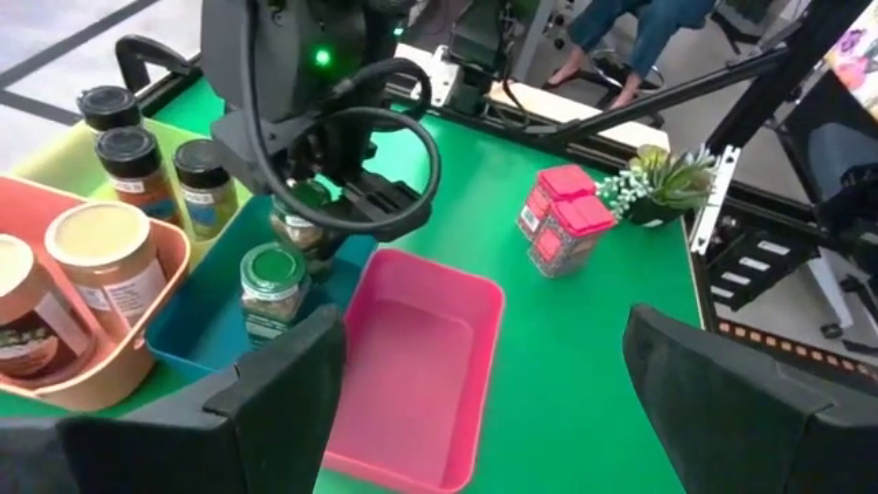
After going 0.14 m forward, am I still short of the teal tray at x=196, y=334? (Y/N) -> Y.
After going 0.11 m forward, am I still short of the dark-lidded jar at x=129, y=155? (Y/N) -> Y.
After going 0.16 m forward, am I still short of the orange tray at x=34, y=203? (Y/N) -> Y.
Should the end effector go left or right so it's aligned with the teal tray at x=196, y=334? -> left
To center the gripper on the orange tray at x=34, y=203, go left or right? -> left
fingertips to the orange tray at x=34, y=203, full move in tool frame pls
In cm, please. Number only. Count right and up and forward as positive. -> (-35.3, -3.2, 26.2)
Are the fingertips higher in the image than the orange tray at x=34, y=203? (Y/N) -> N.
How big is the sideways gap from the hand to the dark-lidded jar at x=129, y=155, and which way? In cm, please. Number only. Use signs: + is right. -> -27.0
